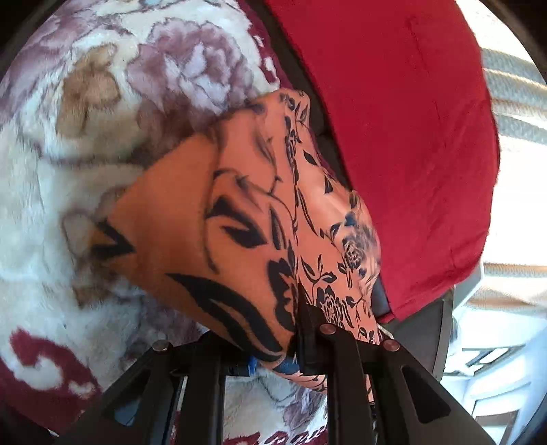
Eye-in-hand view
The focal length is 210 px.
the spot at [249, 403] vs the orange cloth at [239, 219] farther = the spot at [249, 403]
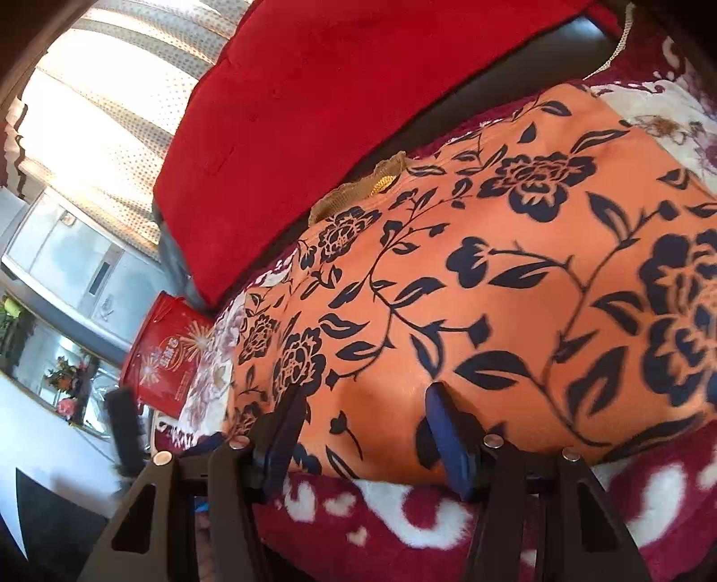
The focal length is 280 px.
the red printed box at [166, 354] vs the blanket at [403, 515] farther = the red printed box
